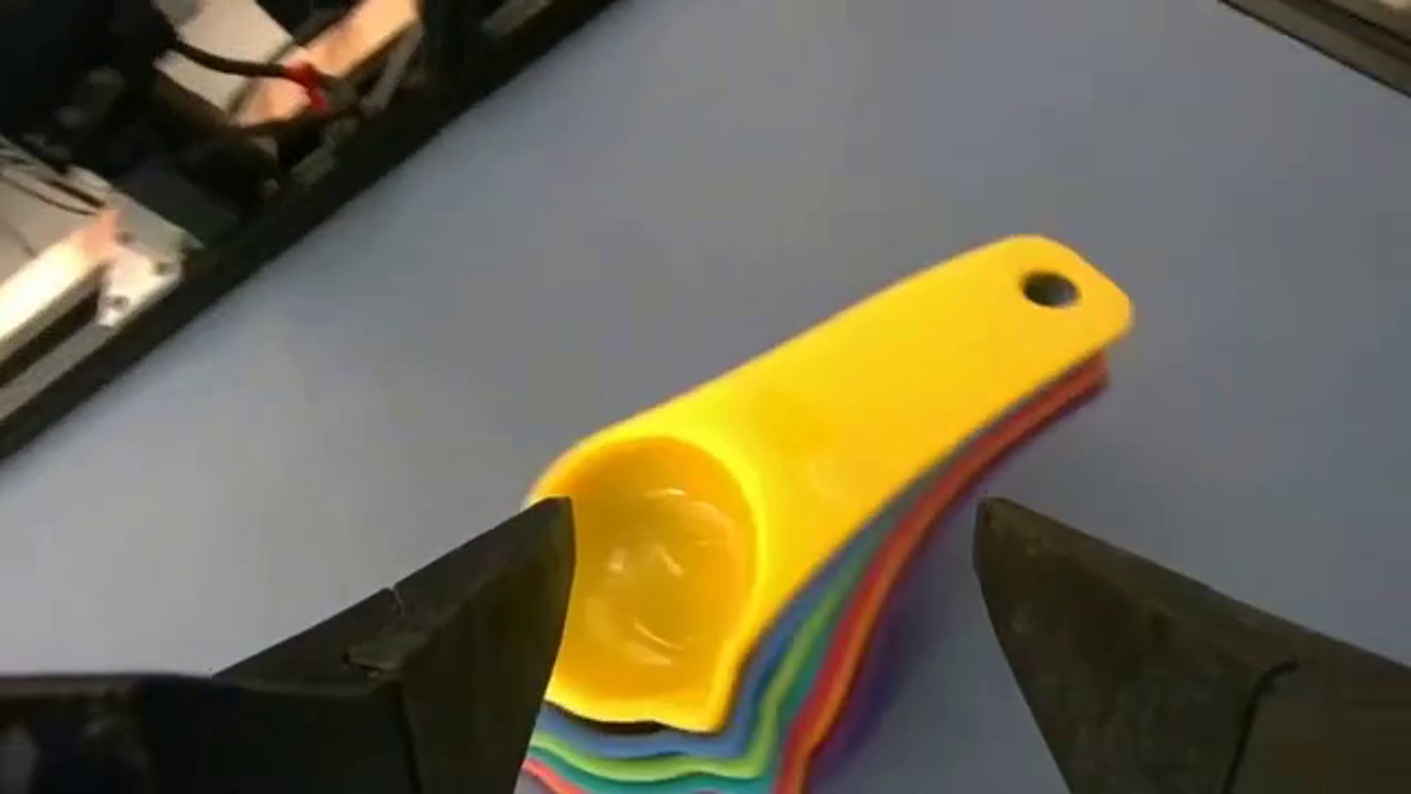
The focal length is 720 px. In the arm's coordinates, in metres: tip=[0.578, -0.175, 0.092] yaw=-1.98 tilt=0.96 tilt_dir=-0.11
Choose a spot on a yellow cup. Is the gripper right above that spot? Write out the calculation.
Yellow cup: pixel (733, 484)
Spot straight below the gripper: (796, 548)
Error right in the image: about -0.011 m
Error up in the image: about 0.014 m
Image right, in the arm's axes = (cos(yaw), sin(yaw)) = (cos(-1.98), sin(-1.98)) = (-0.398, -0.917)
Image up, in the arm's axes = (-sin(yaw), cos(yaw)) = (0.917, -0.398)
Move = error right * image right + error up * image up = -0.011 * (-0.398, -0.917) + 0.014 * (0.917, -0.398) = (0.017, 0.005) m
New position = tip + move = (0.578, -0.175) + (0.017, 0.005) = (0.595, -0.170) m
Length of the move = sqrt(0.017^2 + 0.005^2) = 0.018 m
Lined up (within 0.02 m)? 0.018 < 0.02, so yes
